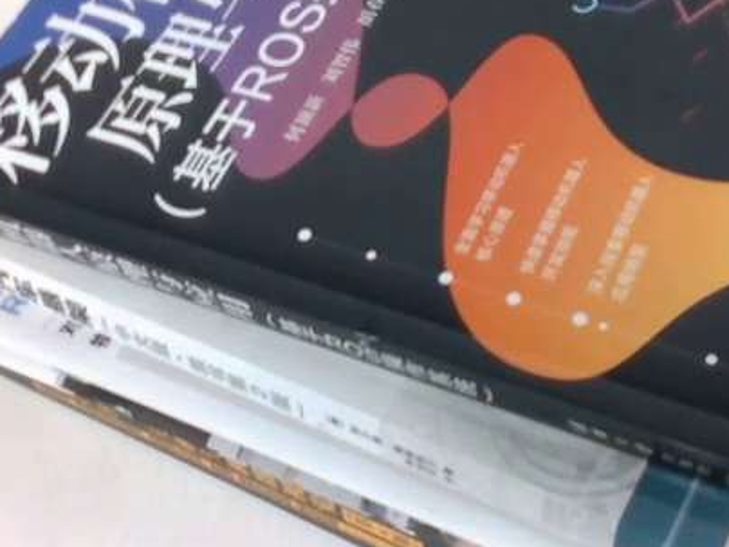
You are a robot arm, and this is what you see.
[request] From the camera, how far is the white-spined book seen at [309, 412], in cm? Digits only.
[reply] 26.2
[request] Can you tell how far point [273, 278] is from the camera, in cm? Digits only.
[reply] 25.9
[request] Given 62 cm, is point [260, 64] nearer the camera than that?
[reply] yes
[request] From this vantage point, how far off is point [329, 255], in cm? Digits only.
[reply] 25.7
[request] I'm trying to figure out if point [212, 287] or point [592, 358] is closer to the camera. Which?
[reply] point [592, 358]
[request] What's the z-distance of point [424, 91] from the camera, in cm? Digits only.
[reply] 27.8
[request] I'd like to know the distance between the white-spined book seen at [309, 412] and point [260, 64]. (in cm) Digits only.
[reply] 9.6
